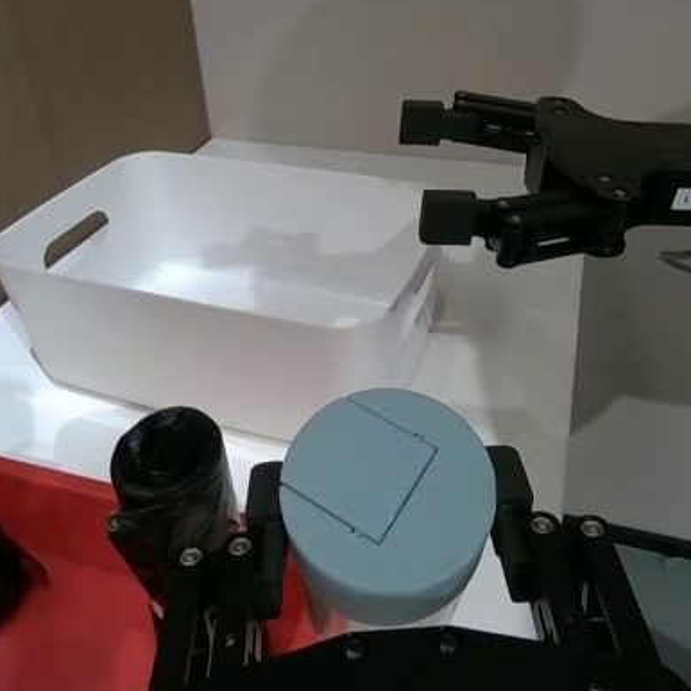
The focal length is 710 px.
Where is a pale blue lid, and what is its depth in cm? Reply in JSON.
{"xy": [387, 475], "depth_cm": 16.5}
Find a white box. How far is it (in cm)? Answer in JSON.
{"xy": [244, 292], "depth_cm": 63.7}
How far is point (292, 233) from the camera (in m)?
0.622
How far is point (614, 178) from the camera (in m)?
0.249
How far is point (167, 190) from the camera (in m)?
0.636
